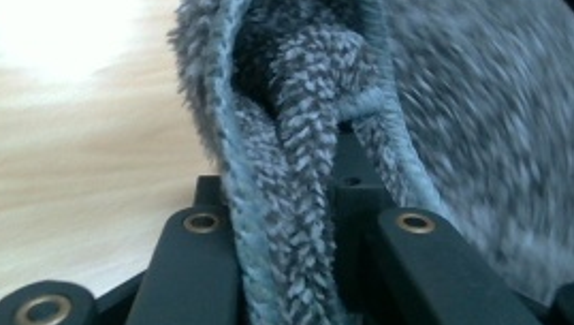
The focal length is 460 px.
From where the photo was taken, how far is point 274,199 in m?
0.08

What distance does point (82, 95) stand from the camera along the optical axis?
0.838ft

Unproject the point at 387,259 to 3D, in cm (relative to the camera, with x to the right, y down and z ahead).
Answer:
(1.5, 1.5, 7.2)

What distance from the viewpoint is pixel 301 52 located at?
0.10 meters

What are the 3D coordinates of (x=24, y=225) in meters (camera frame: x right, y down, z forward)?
(-0.118, 0.028, 0.199)

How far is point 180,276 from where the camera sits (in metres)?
0.07

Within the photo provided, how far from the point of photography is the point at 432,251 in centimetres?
7.1

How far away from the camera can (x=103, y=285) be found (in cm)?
19.6

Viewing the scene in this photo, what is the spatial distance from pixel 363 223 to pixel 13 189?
187mm

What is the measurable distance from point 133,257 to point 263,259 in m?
0.15

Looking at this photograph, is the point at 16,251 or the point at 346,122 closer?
the point at 346,122

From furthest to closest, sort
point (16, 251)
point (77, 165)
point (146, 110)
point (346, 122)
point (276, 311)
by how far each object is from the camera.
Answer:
point (146, 110) > point (77, 165) > point (16, 251) > point (346, 122) > point (276, 311)

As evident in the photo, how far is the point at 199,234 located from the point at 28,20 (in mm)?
268

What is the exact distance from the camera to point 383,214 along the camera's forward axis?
80mm

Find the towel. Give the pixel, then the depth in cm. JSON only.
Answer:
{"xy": [301, 118], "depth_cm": 8.9}

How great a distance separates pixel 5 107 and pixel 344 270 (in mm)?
222

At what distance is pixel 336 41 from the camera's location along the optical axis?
0.10 m

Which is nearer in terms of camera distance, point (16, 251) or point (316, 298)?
point (316, 298)
